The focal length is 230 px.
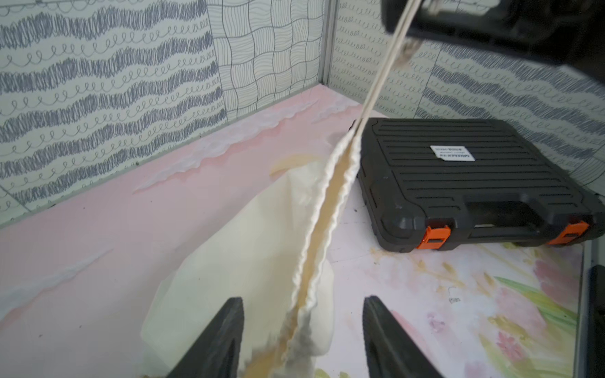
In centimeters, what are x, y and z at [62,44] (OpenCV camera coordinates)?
(-36.1, -20.3, 33.9)

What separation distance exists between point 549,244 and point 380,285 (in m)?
0.296

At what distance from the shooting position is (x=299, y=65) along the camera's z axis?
717mm

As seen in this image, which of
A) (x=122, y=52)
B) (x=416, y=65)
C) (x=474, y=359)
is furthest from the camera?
(x=416, y=65)

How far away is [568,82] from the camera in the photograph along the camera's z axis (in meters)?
0.441

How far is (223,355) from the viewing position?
0.250ft

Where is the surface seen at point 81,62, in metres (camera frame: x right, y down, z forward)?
(-0.355, -0.191, 0.363)

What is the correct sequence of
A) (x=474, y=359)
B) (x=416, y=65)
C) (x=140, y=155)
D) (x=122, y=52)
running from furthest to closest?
(x=416, y=65)
(x=140, y=155)
(x=122, y=52)
(x=474, y=359)

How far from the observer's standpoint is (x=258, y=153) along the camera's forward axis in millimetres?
529

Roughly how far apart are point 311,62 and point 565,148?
0.671 m

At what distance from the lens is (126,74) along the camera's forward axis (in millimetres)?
413

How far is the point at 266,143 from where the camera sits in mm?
555

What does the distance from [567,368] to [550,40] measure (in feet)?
1.318

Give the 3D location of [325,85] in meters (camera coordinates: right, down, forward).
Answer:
(0.082, -0.354, 0.825)

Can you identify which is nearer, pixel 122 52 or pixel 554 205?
pixel 554 205

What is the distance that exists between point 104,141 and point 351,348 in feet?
1.781

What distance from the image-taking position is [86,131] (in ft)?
1.369

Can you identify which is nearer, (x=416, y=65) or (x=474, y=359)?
(x=474, y=359)

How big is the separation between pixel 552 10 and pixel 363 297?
1.068ft

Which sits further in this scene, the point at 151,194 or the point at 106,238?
the point at 151,194

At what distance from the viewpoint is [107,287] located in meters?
0.331

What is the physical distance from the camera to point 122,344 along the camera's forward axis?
0.950ft

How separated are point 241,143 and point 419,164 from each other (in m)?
0.385
